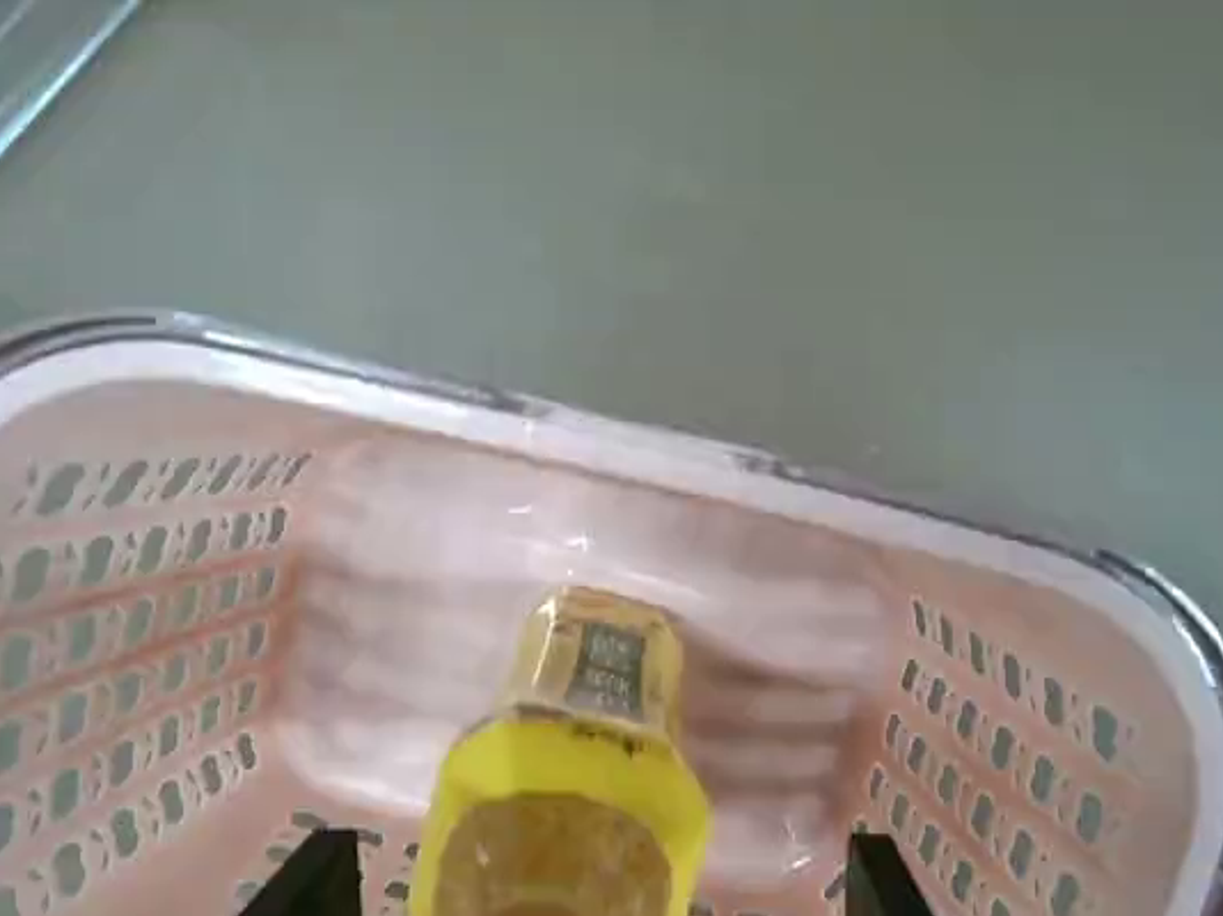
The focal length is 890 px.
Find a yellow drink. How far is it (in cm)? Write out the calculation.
Location: (559, 836)
Endpoints: (426, 814), (692, 890)
Size in the image = √((692 - 426)² + (890 - 814)²) = 277 px
Actual size ≈ 5.8 cm
Distance from the camera = focal length × actual size / size in the image = 890 × 5.8 / 277 = 18.6 cm
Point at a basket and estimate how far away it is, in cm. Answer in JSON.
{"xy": [1063, 665], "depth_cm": 22.1}
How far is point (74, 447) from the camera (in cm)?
19.4
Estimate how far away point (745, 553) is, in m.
0.346
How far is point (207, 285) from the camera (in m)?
0.334
